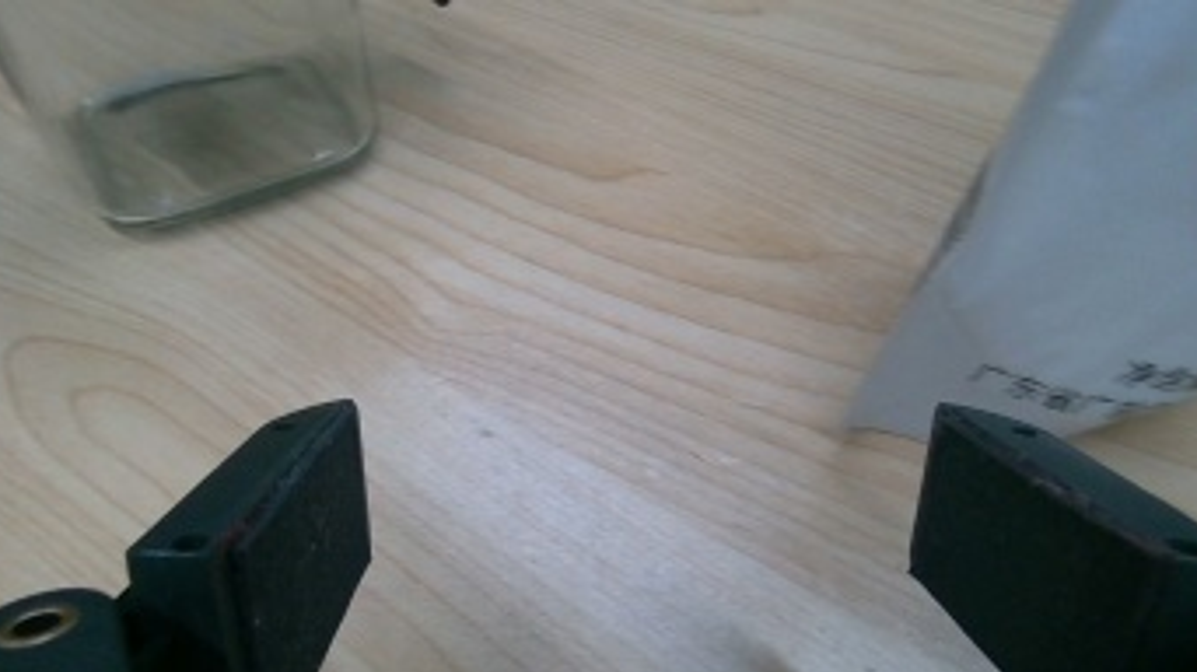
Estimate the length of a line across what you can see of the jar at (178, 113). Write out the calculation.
True size ≈ 7.2 cm
Opposite edges: (29, 113), (376, 113)
Apparent size = 376 - 29 = 347 px
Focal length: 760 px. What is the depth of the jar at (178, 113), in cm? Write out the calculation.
Distance from the camera = focal length × true size / apparent size = 760 × 7.2 / 347 = 15.8 cm
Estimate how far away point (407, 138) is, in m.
0.20
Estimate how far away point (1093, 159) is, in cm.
9.9
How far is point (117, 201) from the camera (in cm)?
16.6
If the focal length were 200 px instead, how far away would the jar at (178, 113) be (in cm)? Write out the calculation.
Distance from the camera = focal length × true size / apparent size = 200 × 7.2 / 347 = 4.1 cm
